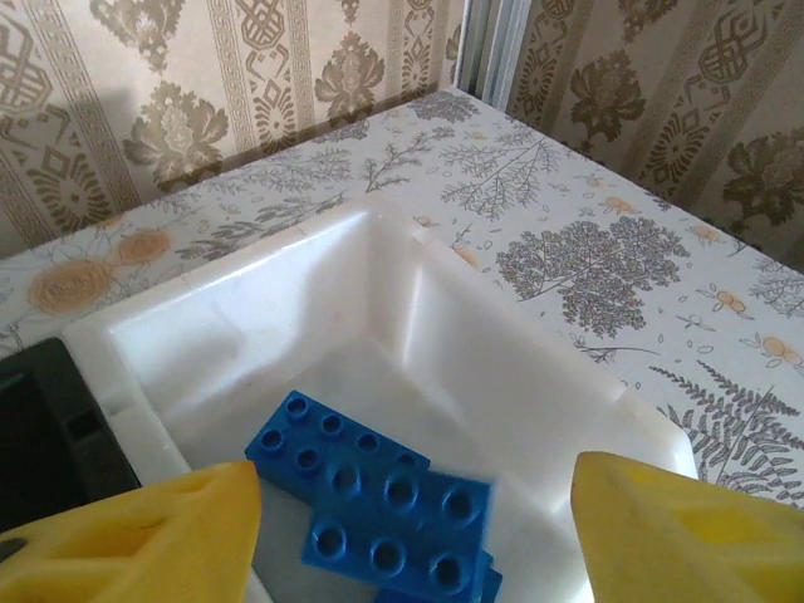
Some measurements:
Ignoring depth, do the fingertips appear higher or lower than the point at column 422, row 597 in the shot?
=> higher
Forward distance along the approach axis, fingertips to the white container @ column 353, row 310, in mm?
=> roughly 132 millimetres
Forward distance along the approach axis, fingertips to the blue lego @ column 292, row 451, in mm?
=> roughly 70 millimetres
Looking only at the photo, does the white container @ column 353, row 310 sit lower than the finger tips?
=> no
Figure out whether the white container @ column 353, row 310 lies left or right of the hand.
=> left
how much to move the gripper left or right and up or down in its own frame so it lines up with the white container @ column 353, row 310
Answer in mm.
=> left: 26 millimetres and down: 30 millimetres
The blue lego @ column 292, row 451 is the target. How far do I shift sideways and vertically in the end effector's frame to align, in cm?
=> left: 4.5 centimetres and down: 5.8 centimetres
